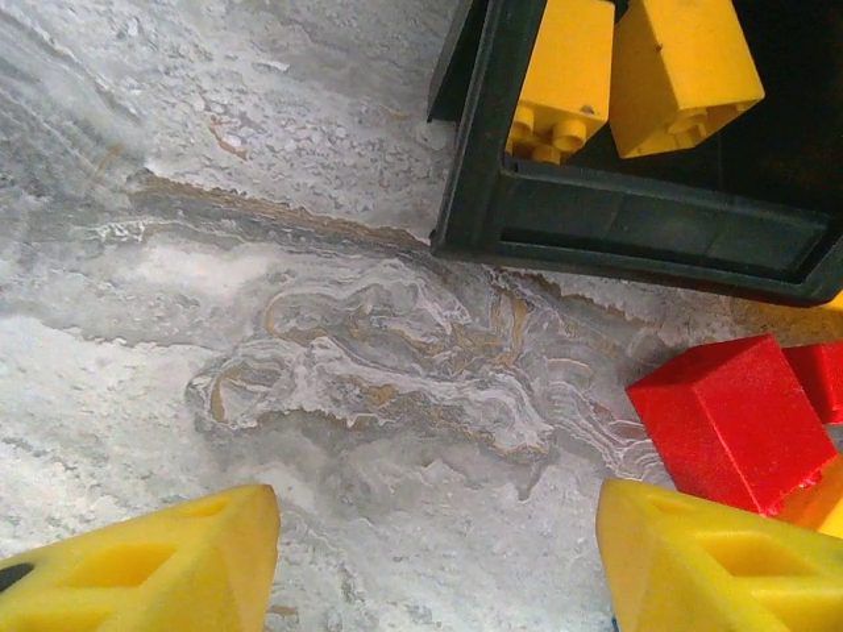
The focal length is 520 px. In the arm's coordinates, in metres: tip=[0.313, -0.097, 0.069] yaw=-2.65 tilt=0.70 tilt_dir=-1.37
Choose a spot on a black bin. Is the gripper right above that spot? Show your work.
Black bin: pixel (632, 224)
Spot straight below the gripper: (389, 482)
Offset right in the image ≈ 0.057 m
Offset up in the image ≈ 0.066 m
Image right, in the arm's axes = (cos(yaw), sin(yaw)) = (cos(-2.65), sin(-2.65)) = (-0.882, -0.472)
Image up, in the arm's axes = (-sin(yaw), cos(yaw)) = (0.472, -0.882)
Move = offset right · image right + offset up · image up = 0.057 · (-0.882, -0.472) + 0.066 · (0.472, -0.882) = (-0.019, -0.085) m
Target = tip + move = (0.313, -0.097) + (-0.019, -0.085) = (0.294, -0.182) m
Distance to move = √((-0.019)² + (-0.085)²) = 0.087 m
Lined up (within 0.02 m)? 0.087 ≥ 0.02, so no
